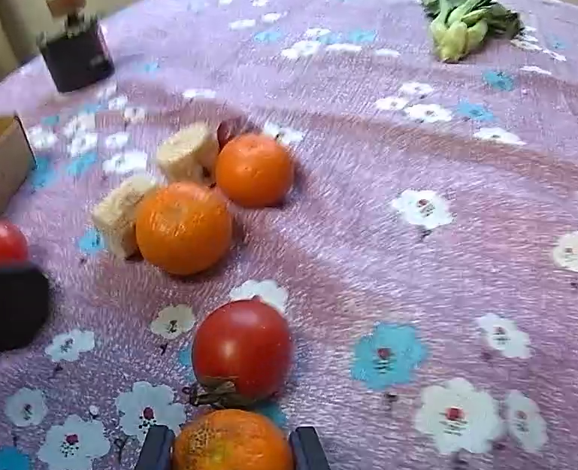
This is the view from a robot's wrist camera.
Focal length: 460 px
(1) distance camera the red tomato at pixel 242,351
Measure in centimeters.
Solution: roughly 12.4 cm
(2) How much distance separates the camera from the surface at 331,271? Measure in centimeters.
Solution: roughly 17.1 cm
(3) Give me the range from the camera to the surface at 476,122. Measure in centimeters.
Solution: roughly 24.4 cm
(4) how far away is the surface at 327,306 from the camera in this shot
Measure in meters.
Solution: roughly 0.159 m
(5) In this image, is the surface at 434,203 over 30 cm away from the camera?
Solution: no
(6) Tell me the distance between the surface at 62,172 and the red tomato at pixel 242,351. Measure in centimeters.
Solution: roughly 19.5 cm
